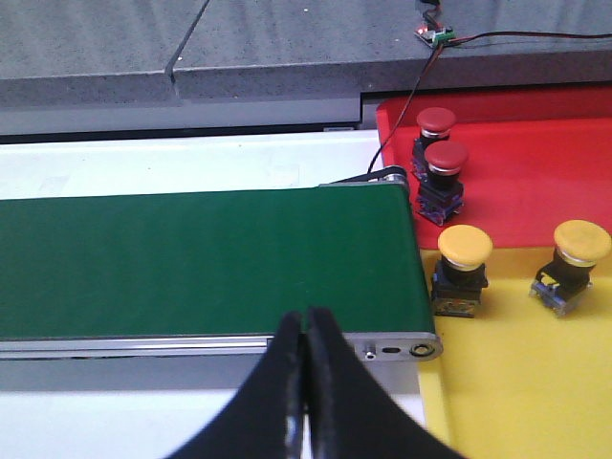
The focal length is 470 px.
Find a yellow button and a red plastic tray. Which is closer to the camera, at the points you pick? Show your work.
Yellow button: pixel (464, 244), depth ≈ 34.0 cm
Red plastic tray: pixel (536, 172), depth ≈ 50.2 cm
Compare the depths: 34.0 < 50.2
Closer: yellow button
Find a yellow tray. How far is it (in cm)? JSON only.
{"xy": [517, 386], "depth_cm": 33.8}
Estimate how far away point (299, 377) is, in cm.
8.5
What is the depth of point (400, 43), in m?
0.550
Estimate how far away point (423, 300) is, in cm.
31.8
